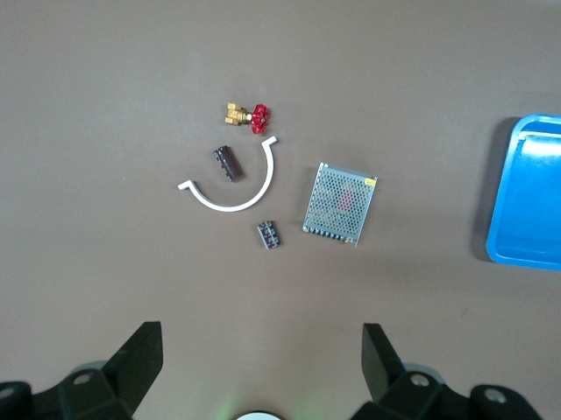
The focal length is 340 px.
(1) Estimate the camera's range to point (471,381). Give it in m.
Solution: Approximately 0.678 m.
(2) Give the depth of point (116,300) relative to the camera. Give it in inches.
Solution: Approximately 26.9 in.
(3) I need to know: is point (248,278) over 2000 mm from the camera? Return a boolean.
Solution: False
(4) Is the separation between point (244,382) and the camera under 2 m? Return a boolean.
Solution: True
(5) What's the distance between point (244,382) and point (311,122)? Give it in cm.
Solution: Approximately 54.1 cm.
